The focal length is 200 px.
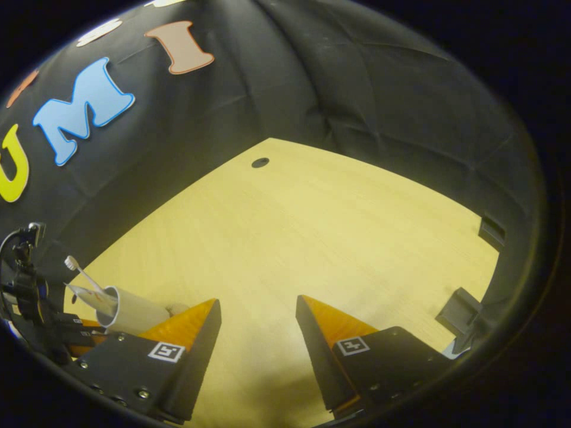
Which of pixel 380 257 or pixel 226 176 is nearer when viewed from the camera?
pixel 380 257

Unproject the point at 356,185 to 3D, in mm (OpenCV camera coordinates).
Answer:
(141, -66, 366)

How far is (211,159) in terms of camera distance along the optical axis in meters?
0.60

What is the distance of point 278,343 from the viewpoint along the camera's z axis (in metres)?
0.18

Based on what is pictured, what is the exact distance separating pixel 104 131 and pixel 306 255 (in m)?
0.63

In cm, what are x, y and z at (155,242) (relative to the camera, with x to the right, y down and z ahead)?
(-32.7, 7.8, 41.5)

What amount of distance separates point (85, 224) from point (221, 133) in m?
0.60

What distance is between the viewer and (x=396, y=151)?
50.1 centimetres

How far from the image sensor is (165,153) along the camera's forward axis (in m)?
0.49

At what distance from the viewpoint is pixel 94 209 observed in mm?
417

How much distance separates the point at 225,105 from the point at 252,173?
11.41 inches

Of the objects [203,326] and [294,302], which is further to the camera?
[294,302]

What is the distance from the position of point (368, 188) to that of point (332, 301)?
24.0 centimetres

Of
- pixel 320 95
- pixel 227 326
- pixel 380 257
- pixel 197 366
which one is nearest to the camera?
pixel 197 366

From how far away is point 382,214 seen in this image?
29.6cm

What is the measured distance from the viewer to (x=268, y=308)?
225 mm

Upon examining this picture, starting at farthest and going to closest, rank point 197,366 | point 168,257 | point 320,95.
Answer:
point 320,95 > point 168,257 > point 197,366

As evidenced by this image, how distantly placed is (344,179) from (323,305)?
12.63 inches

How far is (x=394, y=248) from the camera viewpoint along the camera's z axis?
0.809 feet

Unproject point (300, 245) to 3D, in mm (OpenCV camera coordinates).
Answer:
(24, 54, 296)

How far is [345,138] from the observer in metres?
0.66

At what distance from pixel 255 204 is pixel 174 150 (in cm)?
35.1

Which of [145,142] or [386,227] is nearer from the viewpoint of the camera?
[386,227]
